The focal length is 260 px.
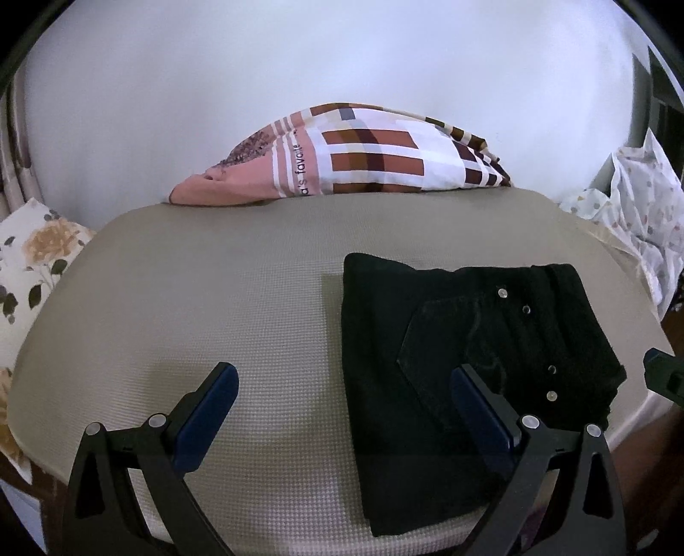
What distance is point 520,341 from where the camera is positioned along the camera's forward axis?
7.40 inches

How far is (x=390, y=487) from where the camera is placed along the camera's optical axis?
0.418 feet

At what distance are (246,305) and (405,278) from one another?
0.17 metres

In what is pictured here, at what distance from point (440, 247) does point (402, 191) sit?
16.9cm

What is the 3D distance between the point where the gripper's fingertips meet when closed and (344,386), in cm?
8.0

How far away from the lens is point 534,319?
197mm

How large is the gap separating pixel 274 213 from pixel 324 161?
0.400ft

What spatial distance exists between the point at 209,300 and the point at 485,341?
11.31 inches

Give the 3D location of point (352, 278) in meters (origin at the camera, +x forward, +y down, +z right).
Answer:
(0.243, -0.009, 0.009)

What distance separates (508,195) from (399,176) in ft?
1.00

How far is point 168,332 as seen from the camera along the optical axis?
0.24m

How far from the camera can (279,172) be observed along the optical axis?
0.40m

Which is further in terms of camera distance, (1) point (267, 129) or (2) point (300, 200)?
(1) point (267, 129)

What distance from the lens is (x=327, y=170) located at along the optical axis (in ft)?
1.34

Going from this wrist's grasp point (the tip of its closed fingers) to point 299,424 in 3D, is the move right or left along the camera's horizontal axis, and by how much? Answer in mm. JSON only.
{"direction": "left", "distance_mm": 33}

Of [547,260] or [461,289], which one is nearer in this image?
[461,289]

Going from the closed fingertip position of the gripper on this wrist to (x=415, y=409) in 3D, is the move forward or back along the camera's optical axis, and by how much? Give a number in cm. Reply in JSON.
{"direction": "forward", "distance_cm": 3.5}

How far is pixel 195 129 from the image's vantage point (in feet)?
1.61

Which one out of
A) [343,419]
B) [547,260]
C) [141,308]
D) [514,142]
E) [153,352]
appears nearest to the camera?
[343,419]

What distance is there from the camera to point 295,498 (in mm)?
138

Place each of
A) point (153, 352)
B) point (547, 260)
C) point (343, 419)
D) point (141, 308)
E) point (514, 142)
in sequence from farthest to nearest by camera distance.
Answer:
point (514, 142), point (547, 260), point (141, 308), point (153, 352), point (343, 419)

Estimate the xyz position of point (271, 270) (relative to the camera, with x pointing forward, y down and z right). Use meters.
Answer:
(0.311, -0.021, -0.086)

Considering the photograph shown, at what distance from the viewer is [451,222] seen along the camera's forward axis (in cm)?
39.4

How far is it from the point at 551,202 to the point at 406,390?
0.69m

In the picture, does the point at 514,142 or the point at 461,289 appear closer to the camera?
the point at 461,289

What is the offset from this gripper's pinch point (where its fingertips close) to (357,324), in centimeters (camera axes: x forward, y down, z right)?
(9.0, -0.4, 1.3)

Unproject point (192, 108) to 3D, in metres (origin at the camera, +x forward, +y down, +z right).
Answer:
(0.450, -0.441, -0.368)
